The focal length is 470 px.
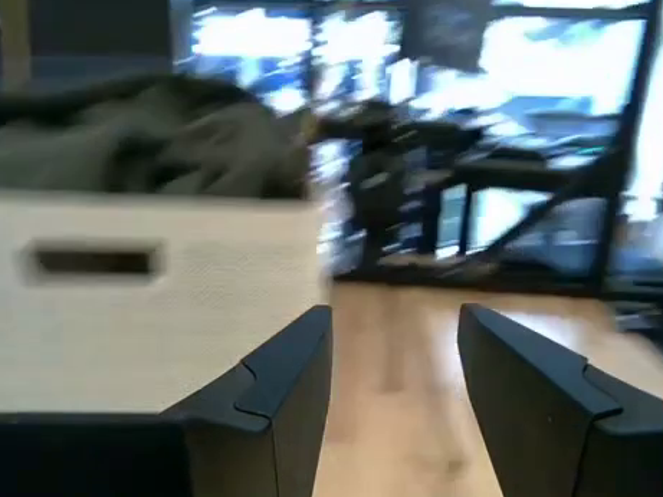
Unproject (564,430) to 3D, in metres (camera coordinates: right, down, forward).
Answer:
(0.031, 0.024, 0.060)

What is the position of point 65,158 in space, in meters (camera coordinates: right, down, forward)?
(-0.176, -0.059, 0.310)

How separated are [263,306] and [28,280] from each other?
0.139 m

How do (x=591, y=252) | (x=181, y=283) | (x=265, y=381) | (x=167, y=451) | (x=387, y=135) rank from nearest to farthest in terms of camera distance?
(x=167, y=451) < (x=265, y=381) < (x=181, y=283) < (x=387, y=135) < (x=591, y=252)

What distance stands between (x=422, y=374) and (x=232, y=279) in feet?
1.052

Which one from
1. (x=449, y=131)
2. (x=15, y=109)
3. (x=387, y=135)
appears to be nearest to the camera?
(x=15, y=109)

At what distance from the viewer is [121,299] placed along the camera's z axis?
281 mm

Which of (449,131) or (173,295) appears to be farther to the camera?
(449,131)

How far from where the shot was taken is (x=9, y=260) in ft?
0.889

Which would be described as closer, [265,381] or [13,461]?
[13,461]

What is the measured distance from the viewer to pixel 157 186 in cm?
34.8

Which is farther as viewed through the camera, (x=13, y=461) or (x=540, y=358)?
(x=540, y=358)

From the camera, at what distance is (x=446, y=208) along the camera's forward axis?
1.101m

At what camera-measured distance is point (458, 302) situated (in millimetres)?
727

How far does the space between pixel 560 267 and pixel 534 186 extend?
234 mm

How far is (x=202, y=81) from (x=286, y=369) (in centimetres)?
49.3

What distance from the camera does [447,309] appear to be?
69.5cm

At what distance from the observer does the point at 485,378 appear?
8.8 cm

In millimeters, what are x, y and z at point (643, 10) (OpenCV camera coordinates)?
(438, -334, 637)

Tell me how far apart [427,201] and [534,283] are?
38.2 cm

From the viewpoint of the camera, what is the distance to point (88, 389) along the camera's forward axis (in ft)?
1.008

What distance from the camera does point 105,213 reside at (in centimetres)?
26.1

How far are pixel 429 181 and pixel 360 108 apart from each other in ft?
1.641
